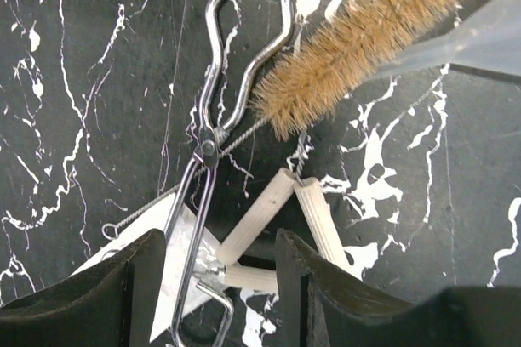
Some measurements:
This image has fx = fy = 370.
**Question:** In a mirror-image copy of this photo, is the thin metal tweezers at (x=213, y=133) to the right or left of the tan brush at (x=388, y=15)?
Options: left | right
**Answer:** right

**Question:** If the gripper drifted off the tan brush at (x=388, y=15) and ended up over the thin metal tweezers at (x=213, y=133), which way did it drift, right or left?
Options: right | left
**Answer:** left

**Question:** If a horizontal line swept up the image from its bottom edge, which would it touch first, the tan brush at (x=388, y=15) or the thin metal tweezers at (x=213, y=133)?
Options: the tan brush | the thin metal tweezers
**Answer:** the thin metal tweezers

